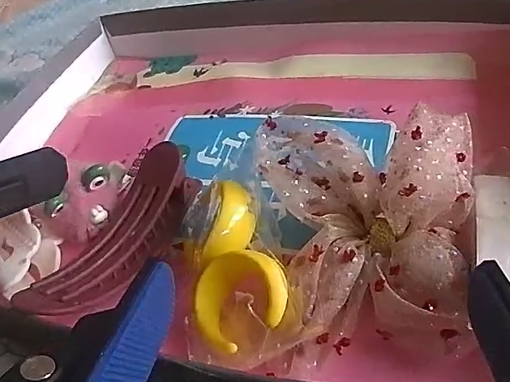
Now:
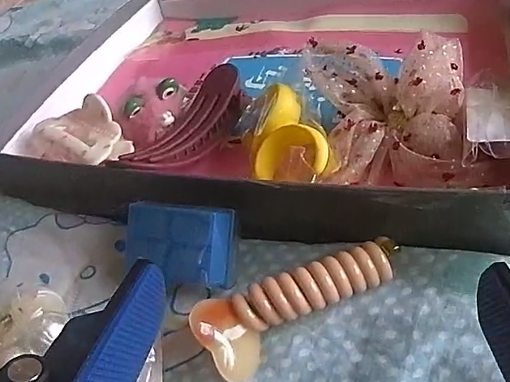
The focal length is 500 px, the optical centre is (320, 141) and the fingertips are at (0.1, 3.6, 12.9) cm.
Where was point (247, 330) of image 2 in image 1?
out of view
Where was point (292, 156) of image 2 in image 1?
[238, 304]
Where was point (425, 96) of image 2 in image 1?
[420, 209]
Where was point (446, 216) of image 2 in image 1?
out of view
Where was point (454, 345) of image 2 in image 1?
out of view
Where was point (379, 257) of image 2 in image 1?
out of view
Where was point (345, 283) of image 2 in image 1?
out of view
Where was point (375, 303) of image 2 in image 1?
out of view
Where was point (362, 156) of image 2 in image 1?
[332, 298]
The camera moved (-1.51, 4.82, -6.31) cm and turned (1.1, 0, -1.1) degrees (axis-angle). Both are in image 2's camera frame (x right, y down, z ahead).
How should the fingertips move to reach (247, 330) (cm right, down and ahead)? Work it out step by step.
In image 1: out of view, so can't triangulate
Depth by eye ≈ 16.7 cm
Right of the camera ≈ -2.6 cm
Down from the camera ≈ 6.7 cm
Offset = (right, down, depth) - fingertips = (-2.6, 6.7, 16.7) - (0.1, 3.6, 12.9) = (-2.7, 3.1, 3.8) cm
Between the fingers? no
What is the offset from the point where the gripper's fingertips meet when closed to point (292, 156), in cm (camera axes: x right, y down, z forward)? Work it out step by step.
In image 1: (238, 304)
Lens distortion: small
Corrected for the turn = (238, 304) rotated by (-1.1, 0, 1.1) degrees = (234, 313)
Shift in y = 313 - 156 = 157 px
Pixels from centre = 313 - 141 = 172 px
Depth = (focal length * move down - pixels from centre * move ahead) / shift = (500 * 4.82 - 172 * (-6.31)) / 157 = (2410 - (-1085.32)) / 157 = 3495.32 / 157 = 22.3 cm
Right of the camera = (x - centre x) * depth / focal length = (292 - 320) * 22.3 / 500 = -1.2 cm
Down from the camera = (y - centre y) * depth / focal length = (156 - 141) * 22.3 / 500 = 0.7 cm
Offset = (right, down, depth) - fingertips = (-1.2, 0.7, 22.3) - (0.1, 3.6, 12.9) = (-1.3, -2.9, 9.4) cm
Between the fingers? no
